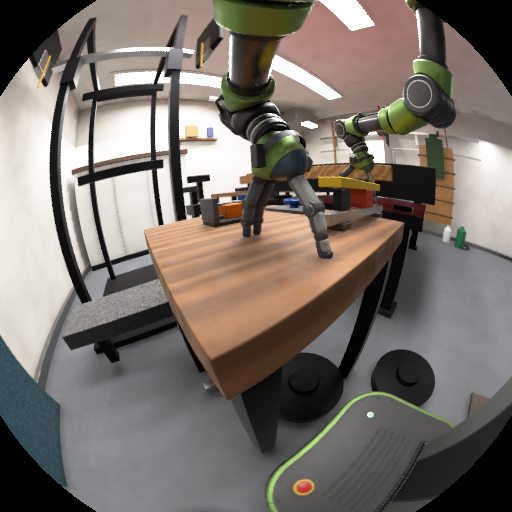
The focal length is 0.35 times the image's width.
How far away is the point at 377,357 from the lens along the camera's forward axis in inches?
27.74

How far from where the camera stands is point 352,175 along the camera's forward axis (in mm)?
622

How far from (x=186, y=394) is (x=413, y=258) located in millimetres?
2715

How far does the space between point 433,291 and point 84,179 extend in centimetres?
319.1

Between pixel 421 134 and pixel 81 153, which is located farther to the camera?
pixel 421 134

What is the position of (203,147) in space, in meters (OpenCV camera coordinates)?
(-1.083, -2.237, 3.181)

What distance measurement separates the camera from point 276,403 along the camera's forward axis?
21.6 centimetres

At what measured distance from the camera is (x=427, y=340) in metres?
0.67

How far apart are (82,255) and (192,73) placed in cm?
344.3

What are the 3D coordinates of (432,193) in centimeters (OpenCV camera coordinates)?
(77.0, -27.3, 49.0)

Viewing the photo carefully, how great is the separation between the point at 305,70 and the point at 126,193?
354.7cm

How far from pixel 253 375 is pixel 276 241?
208mm

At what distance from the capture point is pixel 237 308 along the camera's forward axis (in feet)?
0.44

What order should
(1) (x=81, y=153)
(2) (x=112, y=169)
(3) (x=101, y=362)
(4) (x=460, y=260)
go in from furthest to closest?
(1) (x=81, y=153) > (4) (x=460, y=260) > (2) (x=112, y=169) > (3) (x=101, y=362)

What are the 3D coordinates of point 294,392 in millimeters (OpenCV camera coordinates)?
(156, 552, 579)

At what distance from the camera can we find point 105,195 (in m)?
1.96

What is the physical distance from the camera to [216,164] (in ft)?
11.38

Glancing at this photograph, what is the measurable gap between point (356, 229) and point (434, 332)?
1166 mm

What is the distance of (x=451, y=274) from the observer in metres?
1.24

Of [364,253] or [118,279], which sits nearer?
[364,253]

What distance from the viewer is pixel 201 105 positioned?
280.6 centimetres

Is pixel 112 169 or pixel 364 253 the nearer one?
pixel 364 253

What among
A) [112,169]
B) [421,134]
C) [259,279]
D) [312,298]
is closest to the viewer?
[312,298]
